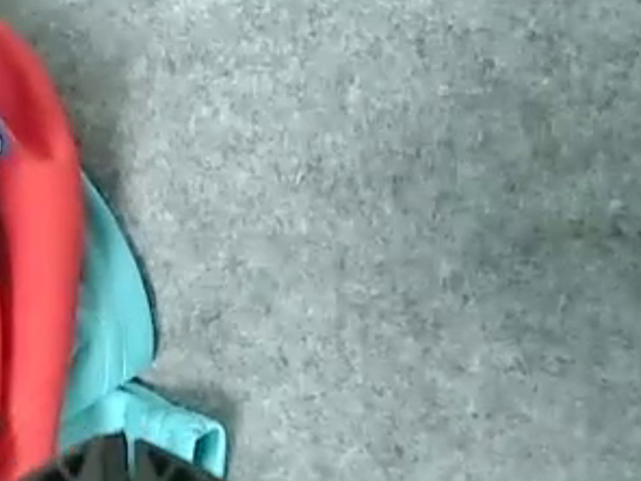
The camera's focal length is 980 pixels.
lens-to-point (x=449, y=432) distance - 273mm
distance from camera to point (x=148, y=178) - 294mm
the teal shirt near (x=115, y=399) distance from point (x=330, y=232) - 78mm
